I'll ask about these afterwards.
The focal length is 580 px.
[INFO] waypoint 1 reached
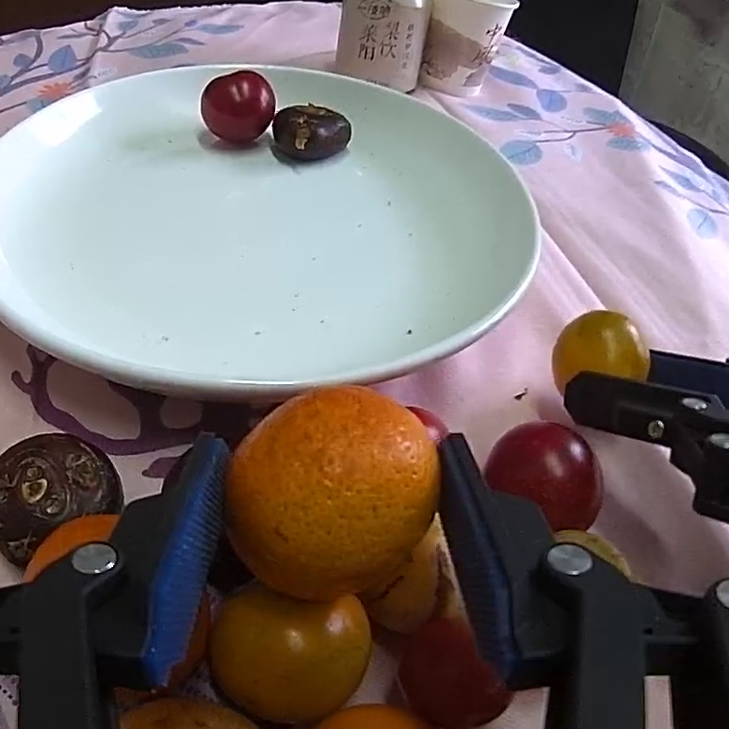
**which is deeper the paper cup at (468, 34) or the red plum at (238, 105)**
the paper cup

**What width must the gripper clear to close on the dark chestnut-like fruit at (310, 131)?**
1.7 inches

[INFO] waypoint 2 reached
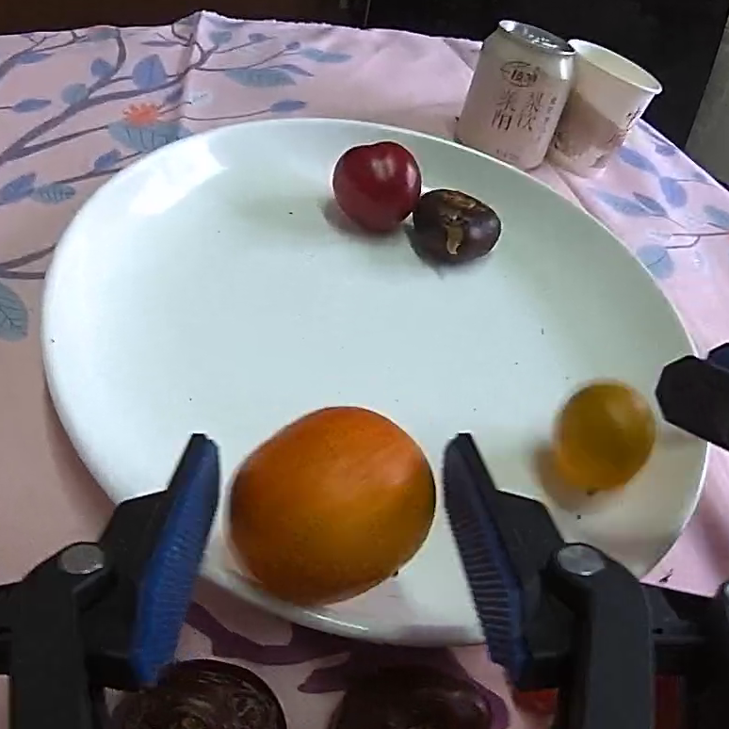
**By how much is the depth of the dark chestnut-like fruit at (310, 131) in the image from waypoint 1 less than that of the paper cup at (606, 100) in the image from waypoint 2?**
1.8 inches

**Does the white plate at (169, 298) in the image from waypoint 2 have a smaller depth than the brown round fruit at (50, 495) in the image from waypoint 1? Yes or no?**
no

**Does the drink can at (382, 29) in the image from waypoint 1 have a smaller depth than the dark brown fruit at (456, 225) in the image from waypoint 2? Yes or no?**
no

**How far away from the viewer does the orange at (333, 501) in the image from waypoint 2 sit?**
4.1 inches

